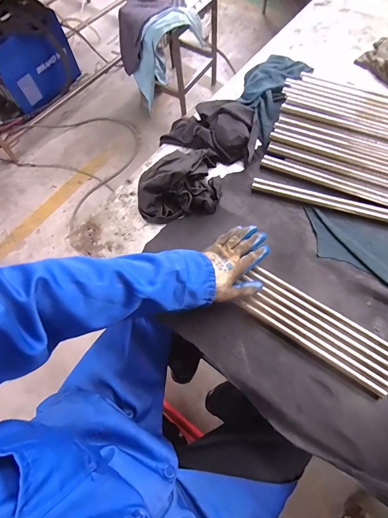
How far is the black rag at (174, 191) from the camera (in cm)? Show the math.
Endpoints: (138, 186), (221, 186)
True size ≈ 17.0 cm
Size in the image = 221 − 138 = 83 px
Focal length ≈ 280 px
Depth = focal length × true size / size in the image = 280 × 17.0 / 83 = 57.3 cm
